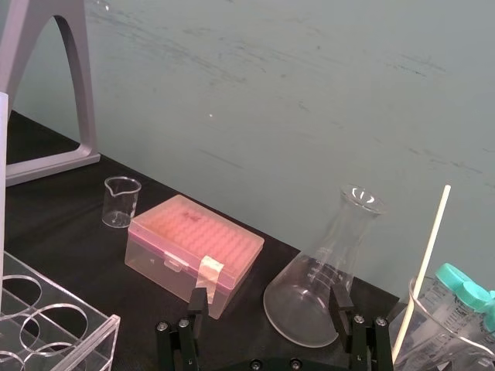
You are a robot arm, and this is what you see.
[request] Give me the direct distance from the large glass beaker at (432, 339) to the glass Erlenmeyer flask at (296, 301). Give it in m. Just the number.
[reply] 0.113
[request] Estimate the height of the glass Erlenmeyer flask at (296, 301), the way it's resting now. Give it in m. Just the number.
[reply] 0.145
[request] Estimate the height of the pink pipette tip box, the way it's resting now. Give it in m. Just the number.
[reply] 0.057
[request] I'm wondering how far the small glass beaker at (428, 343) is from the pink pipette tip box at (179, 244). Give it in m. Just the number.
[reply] 0.219
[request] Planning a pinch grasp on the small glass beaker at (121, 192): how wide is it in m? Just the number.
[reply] 0.034
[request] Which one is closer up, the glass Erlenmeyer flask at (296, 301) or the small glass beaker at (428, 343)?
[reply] small glass beaker
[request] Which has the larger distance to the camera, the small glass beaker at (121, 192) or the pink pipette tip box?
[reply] small glass beaker
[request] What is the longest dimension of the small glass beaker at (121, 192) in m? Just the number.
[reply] 0.059
